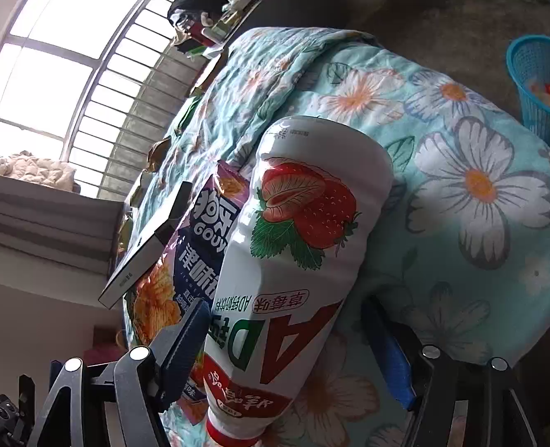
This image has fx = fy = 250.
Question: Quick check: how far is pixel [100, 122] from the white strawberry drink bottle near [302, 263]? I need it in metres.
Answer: 2.45

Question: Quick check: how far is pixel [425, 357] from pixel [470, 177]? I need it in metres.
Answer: 0.08

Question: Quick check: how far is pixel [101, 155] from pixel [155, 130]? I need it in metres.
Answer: 0.57

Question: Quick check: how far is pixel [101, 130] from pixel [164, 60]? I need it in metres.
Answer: 0.82

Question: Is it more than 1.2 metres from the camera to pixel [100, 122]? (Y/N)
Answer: Y

